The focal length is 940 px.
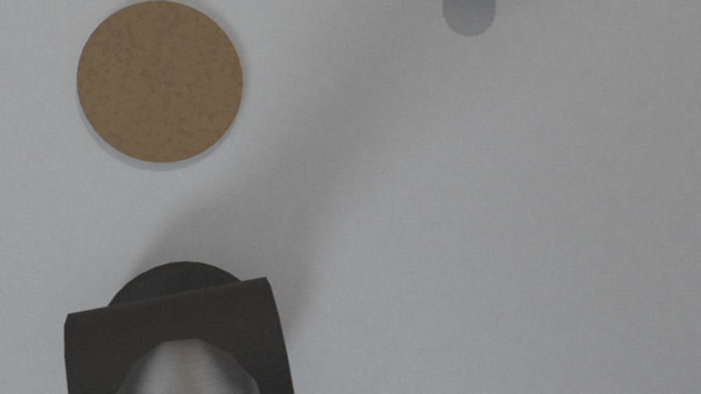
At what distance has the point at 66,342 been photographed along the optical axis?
0.327 m

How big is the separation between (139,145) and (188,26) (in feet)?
0.233

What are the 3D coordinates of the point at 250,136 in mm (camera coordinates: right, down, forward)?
(-56, -34, 524)

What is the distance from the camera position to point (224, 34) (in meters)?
0.521

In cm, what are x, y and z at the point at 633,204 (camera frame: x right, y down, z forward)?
(16.9, 0.4, 56.1)

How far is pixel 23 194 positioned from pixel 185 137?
0.298 ft

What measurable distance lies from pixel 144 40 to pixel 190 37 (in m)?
0.025

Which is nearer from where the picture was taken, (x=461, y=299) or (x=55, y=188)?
(x=55, y=188)

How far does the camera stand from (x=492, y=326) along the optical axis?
542mm

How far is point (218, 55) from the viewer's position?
520mm

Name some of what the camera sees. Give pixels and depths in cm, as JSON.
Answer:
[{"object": "coaster", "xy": [159, 81], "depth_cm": 51.4}]

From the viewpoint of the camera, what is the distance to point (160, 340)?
12.86 inches

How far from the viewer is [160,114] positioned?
513mm

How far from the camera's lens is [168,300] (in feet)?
1.139

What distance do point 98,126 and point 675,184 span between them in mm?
338

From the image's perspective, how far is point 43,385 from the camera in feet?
1.634

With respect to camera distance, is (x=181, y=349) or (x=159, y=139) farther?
(x=159, y=139)

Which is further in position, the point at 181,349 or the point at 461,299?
the point at 461,299
